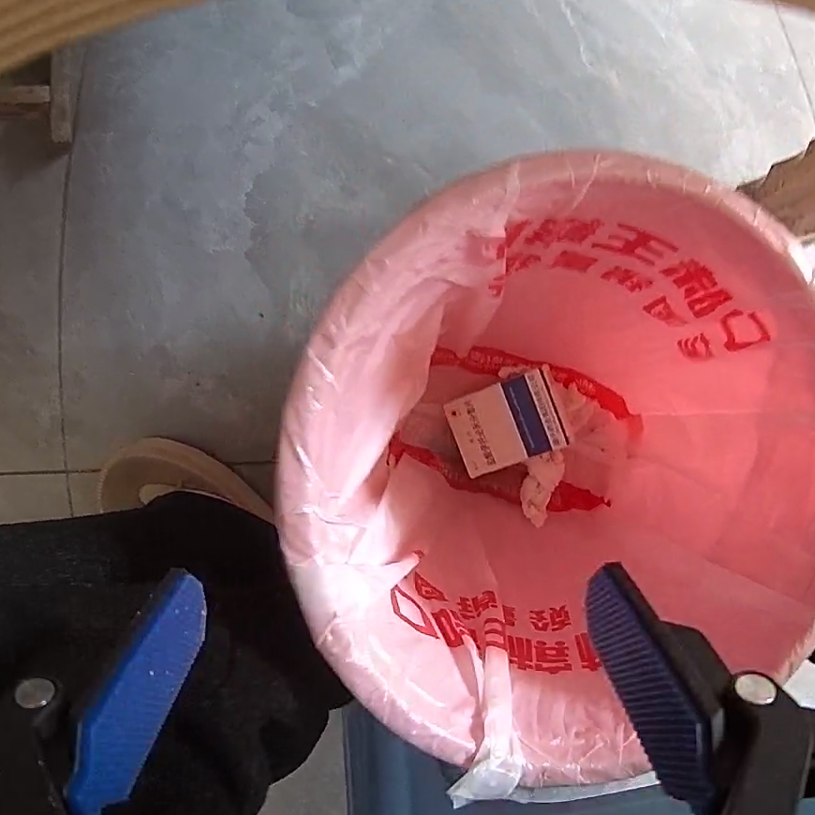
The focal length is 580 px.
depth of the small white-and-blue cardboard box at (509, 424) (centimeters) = 42.1
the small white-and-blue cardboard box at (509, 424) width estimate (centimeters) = 8.4
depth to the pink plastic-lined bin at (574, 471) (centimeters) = 46.0
